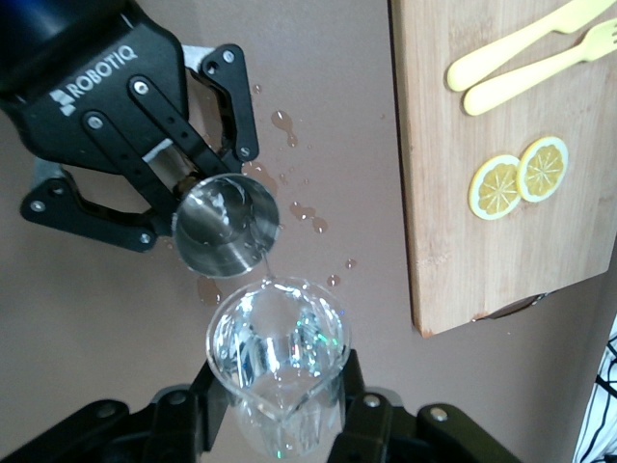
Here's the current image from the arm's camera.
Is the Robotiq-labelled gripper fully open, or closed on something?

It's closed around the shiny cup.

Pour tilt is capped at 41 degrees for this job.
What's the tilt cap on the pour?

41 degrees

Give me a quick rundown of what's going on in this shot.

A black Robotiq gripper is tipping a shiny cup over a clear glass vessel, with another black gripper at the bottom of the view. Droplets of liquid are scattered on the table. A wooden board off to the right holds two lemon slices and pale yellow utensils.

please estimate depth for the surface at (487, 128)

299 mm

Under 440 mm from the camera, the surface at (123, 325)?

Yes

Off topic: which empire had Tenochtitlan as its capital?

Tenochtitlan was the capital of the Aztec Empire.

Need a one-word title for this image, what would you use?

Pouring

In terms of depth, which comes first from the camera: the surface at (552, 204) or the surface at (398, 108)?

The surface at (398, 108)

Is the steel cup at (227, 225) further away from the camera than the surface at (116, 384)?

No

